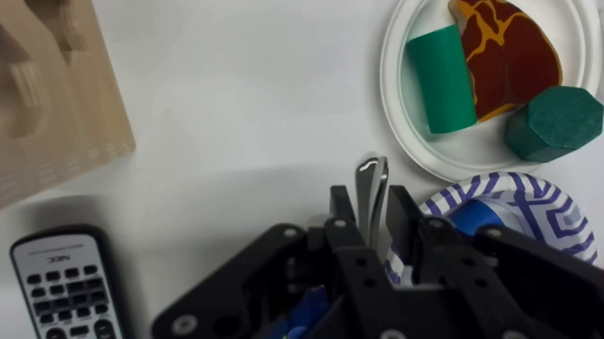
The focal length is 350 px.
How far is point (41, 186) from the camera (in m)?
0.12
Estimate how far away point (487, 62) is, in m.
0.22
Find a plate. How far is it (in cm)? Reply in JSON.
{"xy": [419, 146], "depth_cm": 22.7}
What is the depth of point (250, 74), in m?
0.21
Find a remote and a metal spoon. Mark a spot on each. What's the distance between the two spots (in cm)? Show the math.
Remote: pixel (66, 283), depth ≈ 20.0 cm
Metal spoon: pixel (364, 190), depth ≈ 23.8 cm
Gap in the image plane ≈ 18.5 cm
Depth gap = 23.8 - 20.0 = 3.8 cm
Total distance = sqrt(gap in the image plane^2 + depth gap^2) = sqrt(18.5^2 + 3.8^2) = 18.9 cm
